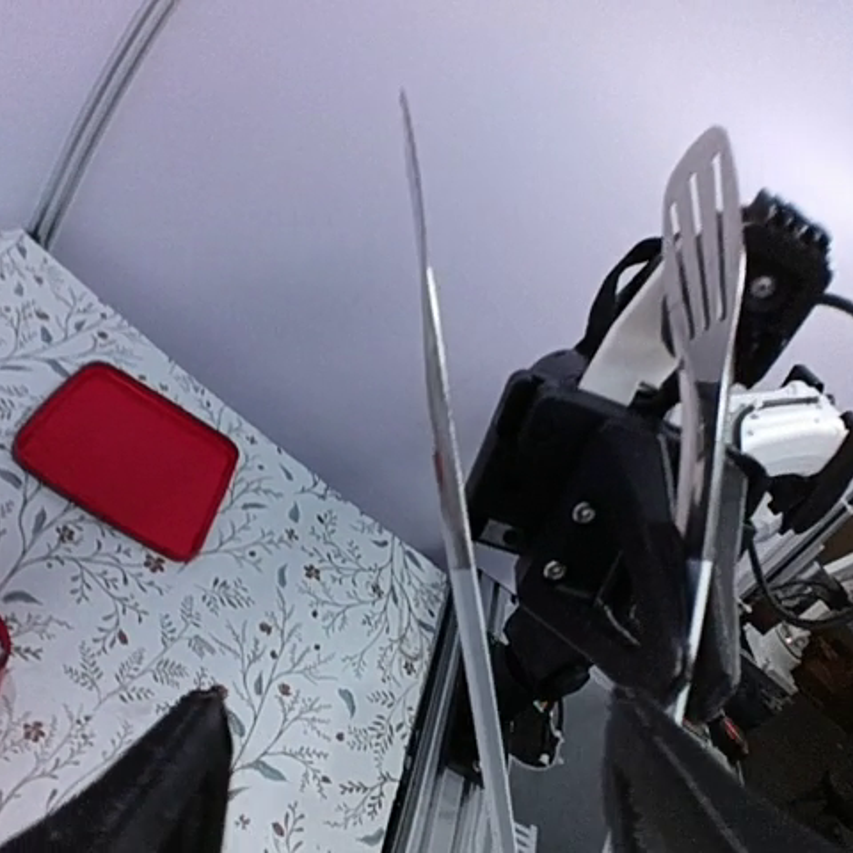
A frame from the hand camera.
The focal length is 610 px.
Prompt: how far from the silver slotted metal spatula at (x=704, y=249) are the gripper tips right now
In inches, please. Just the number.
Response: 5.3

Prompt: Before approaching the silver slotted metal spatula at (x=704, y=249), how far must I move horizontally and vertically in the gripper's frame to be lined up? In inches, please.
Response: right by 3.0 and up by 2.6

